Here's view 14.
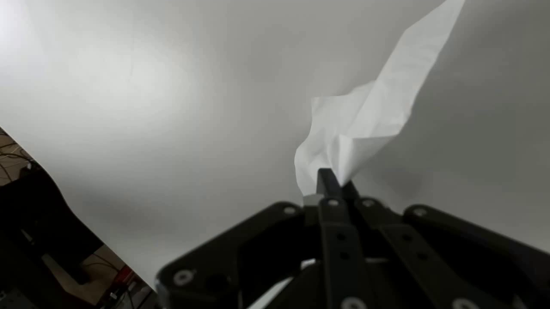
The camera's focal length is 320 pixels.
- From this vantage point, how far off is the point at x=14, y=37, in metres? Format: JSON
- {"estimate_m": 0.40}
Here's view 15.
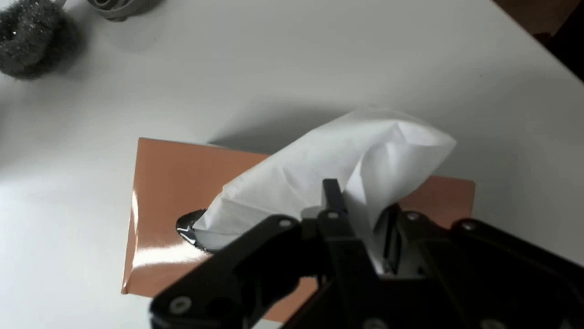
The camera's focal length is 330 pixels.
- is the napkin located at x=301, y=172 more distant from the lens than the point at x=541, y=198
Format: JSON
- {"estimate": false}
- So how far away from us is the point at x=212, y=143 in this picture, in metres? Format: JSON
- {"estimate_m": 0.36}
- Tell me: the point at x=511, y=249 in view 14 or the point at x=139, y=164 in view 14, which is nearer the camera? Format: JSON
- {"estimate": "point at x=511, y=249 in view 14"}
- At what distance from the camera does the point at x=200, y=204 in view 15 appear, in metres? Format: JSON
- {"estimate_m": 0.23}
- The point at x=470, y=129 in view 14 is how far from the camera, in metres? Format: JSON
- {"estimate_m": 0.32}
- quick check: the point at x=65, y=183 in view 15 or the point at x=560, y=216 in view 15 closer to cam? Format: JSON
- {"estimate": "point at x=560, y=216 in view 15"}
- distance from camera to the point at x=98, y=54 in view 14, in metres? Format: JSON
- {"estimate_m": 0.39}
